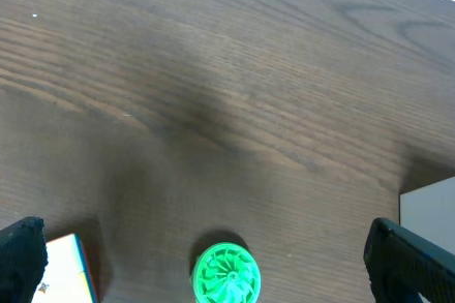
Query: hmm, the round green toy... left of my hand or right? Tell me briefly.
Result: For the round green toy, it's right.
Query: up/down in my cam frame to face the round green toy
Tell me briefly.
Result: The gripper should go down.
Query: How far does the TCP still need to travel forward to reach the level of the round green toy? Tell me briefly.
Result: Approximately 10.3 cm.
